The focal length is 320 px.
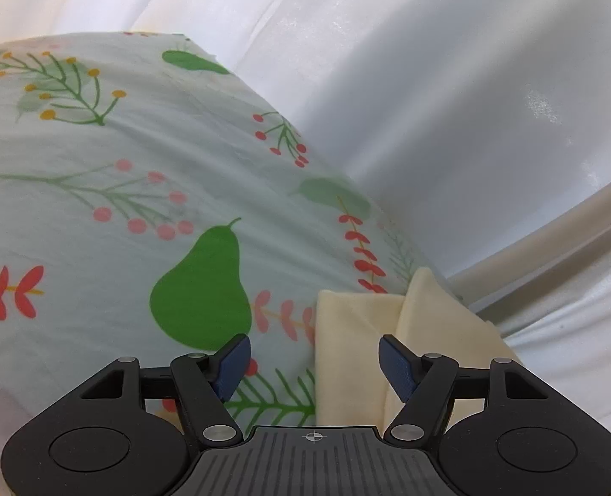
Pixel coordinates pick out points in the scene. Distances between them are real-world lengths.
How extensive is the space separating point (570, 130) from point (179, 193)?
0.364 metres

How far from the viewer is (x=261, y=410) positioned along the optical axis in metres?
0.148

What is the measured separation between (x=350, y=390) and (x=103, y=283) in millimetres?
149

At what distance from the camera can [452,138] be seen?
0.975 feet

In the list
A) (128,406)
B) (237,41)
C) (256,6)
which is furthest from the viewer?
(237,41)

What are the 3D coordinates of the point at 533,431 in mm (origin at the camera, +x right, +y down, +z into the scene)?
(51, 40, 48)

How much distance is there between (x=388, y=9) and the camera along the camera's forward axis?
0.253m

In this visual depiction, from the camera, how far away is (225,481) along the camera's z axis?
0.044 metres

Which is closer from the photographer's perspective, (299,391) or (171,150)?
(299,391)

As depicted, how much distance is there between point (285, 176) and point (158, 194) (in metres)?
0.116

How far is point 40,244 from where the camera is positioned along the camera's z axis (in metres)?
0.124

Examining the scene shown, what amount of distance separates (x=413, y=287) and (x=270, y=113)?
0.227 m

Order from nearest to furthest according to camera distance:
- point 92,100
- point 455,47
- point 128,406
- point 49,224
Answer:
point 128,406
point 49,224
point 92,100
point 455,47

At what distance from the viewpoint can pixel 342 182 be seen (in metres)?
0.320

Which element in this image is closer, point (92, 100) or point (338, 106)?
point (92, 100)

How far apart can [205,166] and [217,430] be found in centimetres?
20.4

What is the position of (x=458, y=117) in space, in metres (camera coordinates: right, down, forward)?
(0.157, -0.137, 0.283)

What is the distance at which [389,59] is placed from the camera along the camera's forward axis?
28.6cm

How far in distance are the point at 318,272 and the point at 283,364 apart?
0.262 feet

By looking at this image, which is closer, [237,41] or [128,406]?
[128,406]

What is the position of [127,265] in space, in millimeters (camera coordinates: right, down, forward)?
(-95, 8, 151)

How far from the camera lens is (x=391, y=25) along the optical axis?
10.34 inches

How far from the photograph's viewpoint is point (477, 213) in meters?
0.322
